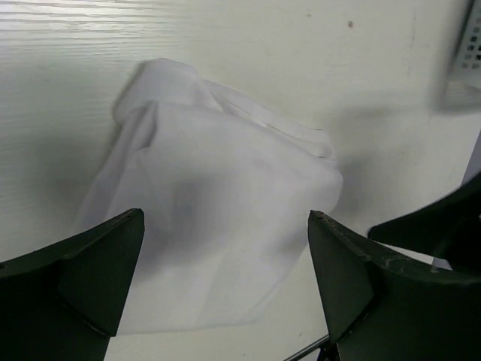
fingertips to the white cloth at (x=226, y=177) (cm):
9.8
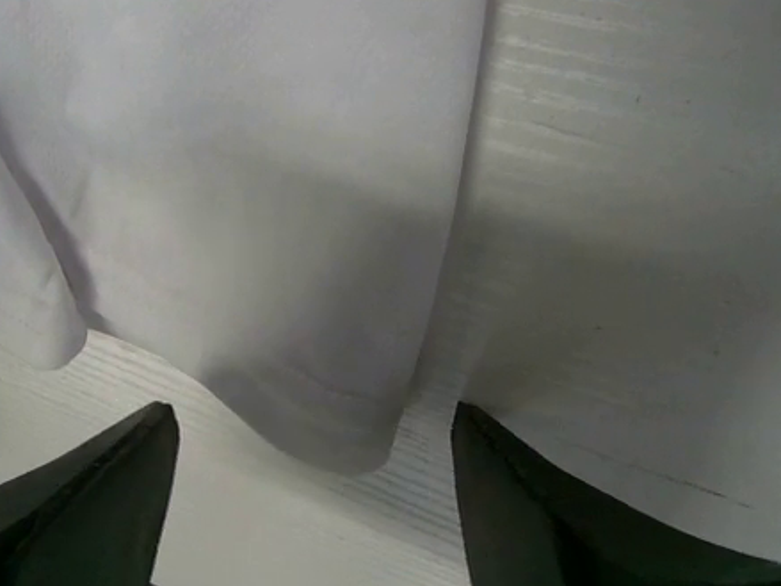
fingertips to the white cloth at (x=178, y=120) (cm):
6.6
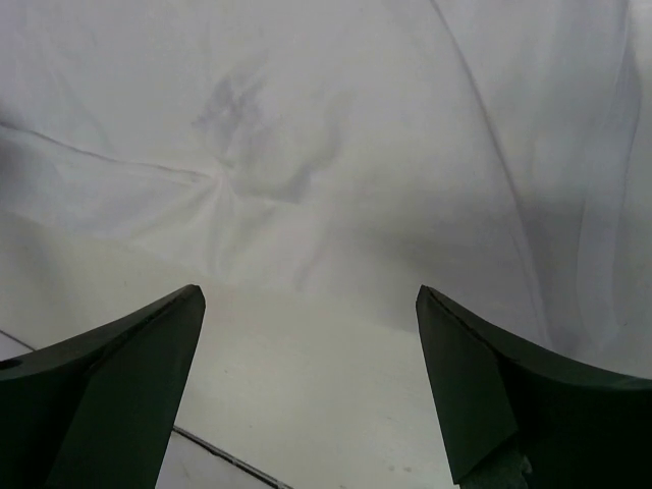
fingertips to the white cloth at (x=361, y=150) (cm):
11.6
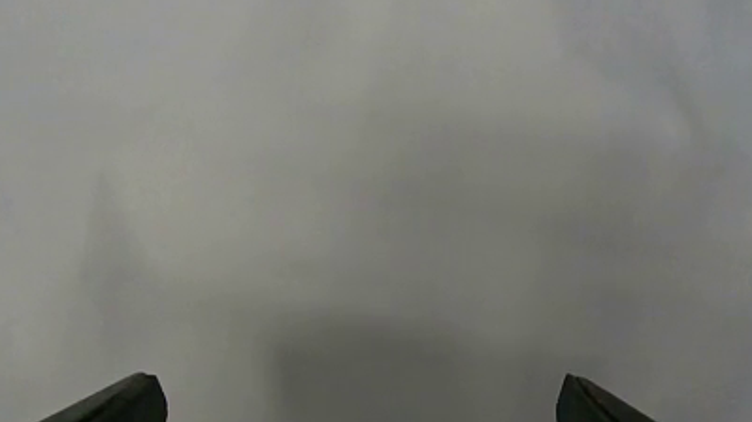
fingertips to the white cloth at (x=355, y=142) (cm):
7.2
